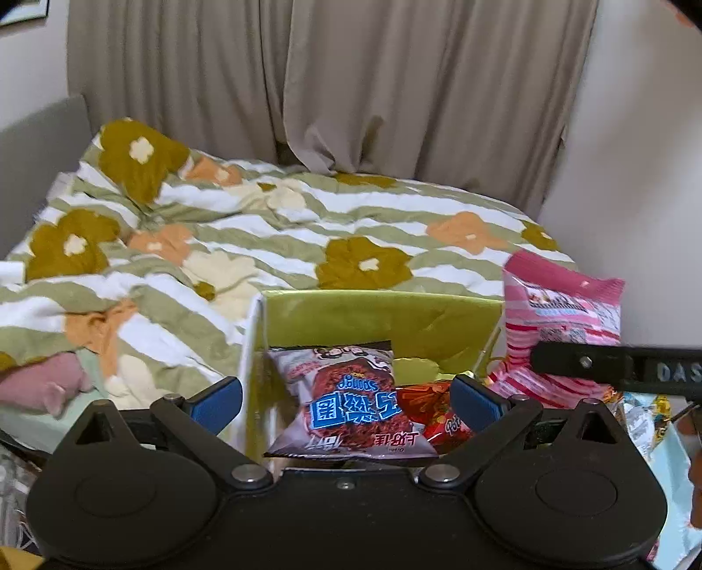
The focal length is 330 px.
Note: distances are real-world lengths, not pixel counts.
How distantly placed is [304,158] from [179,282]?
26.99 inches

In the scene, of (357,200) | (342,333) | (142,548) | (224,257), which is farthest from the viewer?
(357,200)

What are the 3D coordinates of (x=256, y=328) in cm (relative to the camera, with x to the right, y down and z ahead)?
(-6.7, 1.8, 23.8)

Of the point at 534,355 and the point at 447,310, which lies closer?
the point at 534,355

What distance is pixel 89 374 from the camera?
0.465m

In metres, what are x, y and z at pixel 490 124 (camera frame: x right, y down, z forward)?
(0.607, -0.751, 1.119)

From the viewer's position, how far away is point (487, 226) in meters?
1.022

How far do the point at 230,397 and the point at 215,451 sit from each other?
60 millimetres

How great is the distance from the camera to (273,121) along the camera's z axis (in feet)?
3.558

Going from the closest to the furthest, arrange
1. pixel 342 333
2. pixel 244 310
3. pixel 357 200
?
pixel 342 333
pixel 244 310
pixel 357 200

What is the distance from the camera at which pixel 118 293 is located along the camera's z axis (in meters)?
0.552

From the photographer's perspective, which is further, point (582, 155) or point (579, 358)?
point (582, 155)

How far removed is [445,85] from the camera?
105.5 cm

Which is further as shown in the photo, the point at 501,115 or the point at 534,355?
the point at 501,115

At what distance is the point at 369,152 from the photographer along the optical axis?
1.181 meters

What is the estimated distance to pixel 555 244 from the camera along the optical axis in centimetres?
106.6

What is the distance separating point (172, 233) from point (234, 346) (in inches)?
17.41

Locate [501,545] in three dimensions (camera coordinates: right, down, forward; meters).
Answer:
(0.026, 0.040, 0.038)

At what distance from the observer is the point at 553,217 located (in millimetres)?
1258

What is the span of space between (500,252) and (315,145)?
2.478 ft

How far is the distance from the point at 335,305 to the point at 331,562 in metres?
0.241

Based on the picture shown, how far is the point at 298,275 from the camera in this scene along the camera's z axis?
74.9 centimetres
